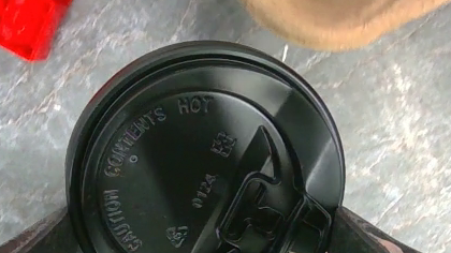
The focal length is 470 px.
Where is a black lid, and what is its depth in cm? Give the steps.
Pixel: (205, 159)
Edges: (72, 137), (330, 219)
Size in the image = sqrt((330 - 72)^2 + (219 - 137)^2) = 271 px
Physical size ≈ 8.0 cm
Distance = focal length * physical size / size in the image = 470 * 8.0 / 271 = 13.9 cm
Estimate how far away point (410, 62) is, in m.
0.232
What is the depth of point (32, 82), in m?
0.258
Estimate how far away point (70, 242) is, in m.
0.138
